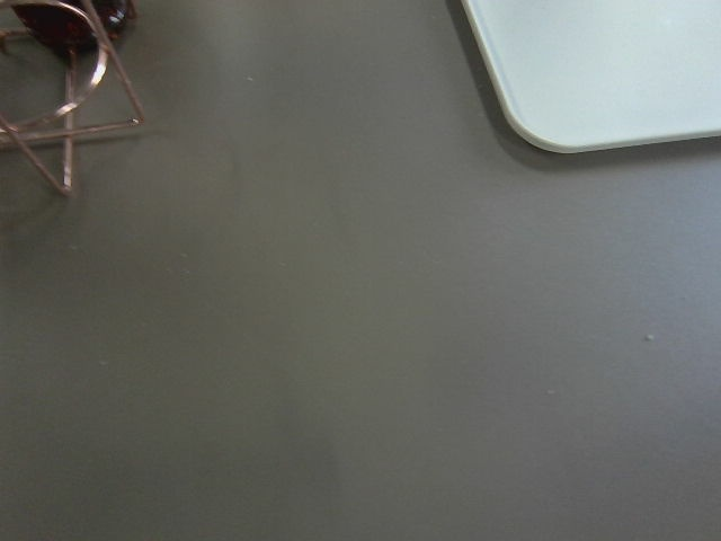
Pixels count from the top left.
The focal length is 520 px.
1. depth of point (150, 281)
About 276 millimetres.
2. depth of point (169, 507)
About 232 millimetres.
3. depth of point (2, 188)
About 295 millimetres.
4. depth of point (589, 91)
About 347 millimetres.
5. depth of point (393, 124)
About 329 millimetres.
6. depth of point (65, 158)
About 304 millimetres.
